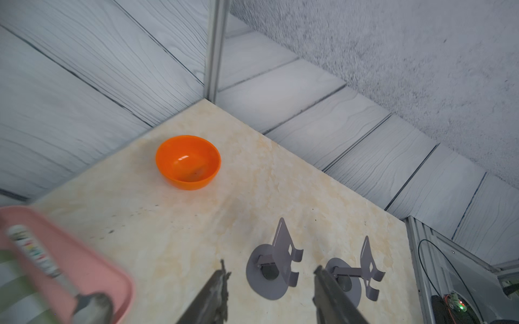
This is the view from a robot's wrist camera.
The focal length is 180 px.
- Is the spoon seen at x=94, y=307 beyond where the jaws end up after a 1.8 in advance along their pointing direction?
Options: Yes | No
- Yes
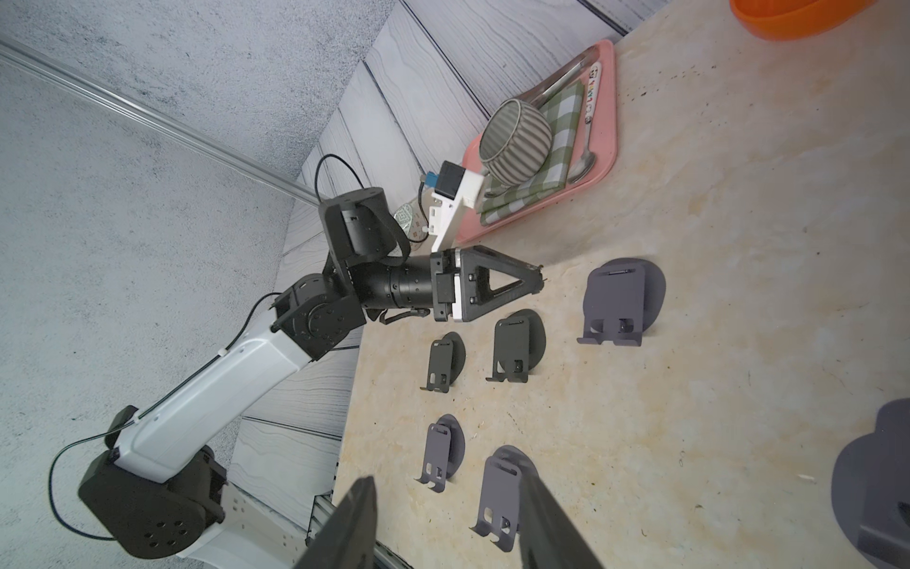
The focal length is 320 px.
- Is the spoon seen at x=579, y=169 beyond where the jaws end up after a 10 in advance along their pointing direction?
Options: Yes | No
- Yes
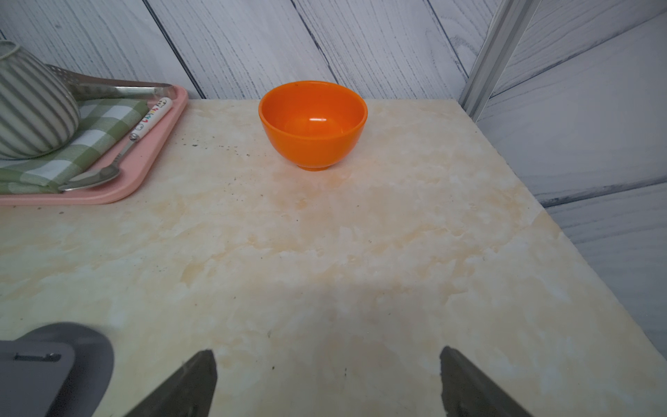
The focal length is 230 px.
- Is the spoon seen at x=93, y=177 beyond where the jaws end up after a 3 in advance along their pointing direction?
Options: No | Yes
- Yes
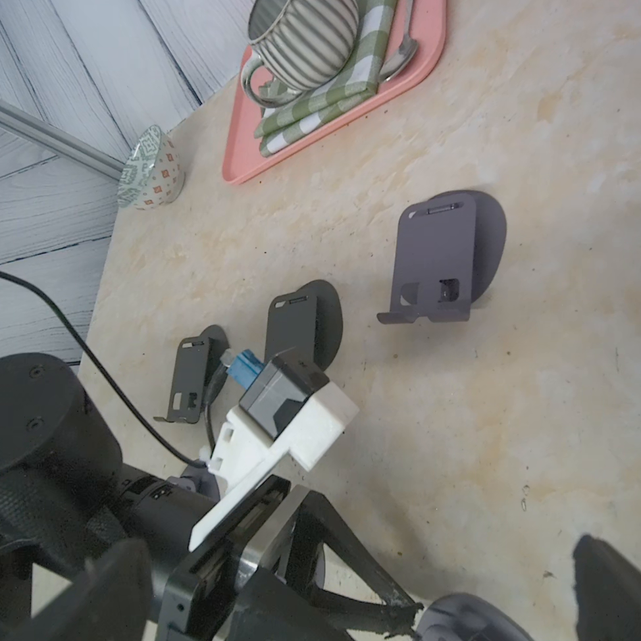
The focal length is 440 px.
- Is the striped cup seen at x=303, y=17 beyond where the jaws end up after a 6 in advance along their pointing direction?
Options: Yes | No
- Yes
